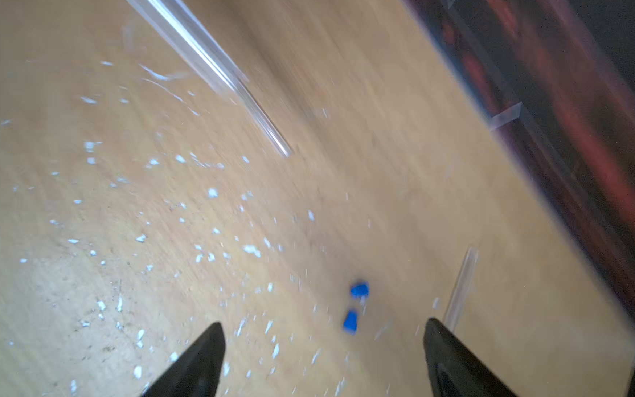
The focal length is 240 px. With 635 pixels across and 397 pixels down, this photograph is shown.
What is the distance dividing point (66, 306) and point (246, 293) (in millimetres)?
155

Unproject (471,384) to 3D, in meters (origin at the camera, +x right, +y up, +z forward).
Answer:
(0.041, -0.047, 0.066)

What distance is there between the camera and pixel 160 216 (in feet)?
0.845

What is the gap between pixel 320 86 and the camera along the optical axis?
35.5 centimetres

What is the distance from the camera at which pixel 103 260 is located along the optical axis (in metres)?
0.235

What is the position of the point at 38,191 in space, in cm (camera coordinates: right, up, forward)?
(-26.3, 0.7, 23.1)

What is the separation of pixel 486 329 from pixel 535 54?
40.2cm

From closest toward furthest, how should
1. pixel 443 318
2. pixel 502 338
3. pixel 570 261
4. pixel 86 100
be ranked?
pixel 86 100 → pixel 443 318 → pixel 502 338 → pixel 570 261

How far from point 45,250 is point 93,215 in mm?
43

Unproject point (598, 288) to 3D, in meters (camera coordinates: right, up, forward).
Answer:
(0.530, -0.159, 0.457)

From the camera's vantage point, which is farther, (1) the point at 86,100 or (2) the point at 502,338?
(2) the point at 502,338

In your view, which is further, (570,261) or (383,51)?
(570,261)

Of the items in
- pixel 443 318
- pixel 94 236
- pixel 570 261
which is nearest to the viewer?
pixel 94 236

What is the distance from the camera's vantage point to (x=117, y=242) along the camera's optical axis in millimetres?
241

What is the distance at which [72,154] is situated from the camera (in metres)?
0.245

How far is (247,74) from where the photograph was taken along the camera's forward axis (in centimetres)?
32.2

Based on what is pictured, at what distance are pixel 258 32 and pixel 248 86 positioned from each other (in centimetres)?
8.3

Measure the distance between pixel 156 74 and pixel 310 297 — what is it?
304mm

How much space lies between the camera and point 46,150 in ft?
0.784

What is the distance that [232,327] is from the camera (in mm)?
256

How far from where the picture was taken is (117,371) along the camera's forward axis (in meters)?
0.222

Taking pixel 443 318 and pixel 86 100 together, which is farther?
pixel 443 318

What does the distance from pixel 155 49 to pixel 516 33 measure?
52.5 centimetres
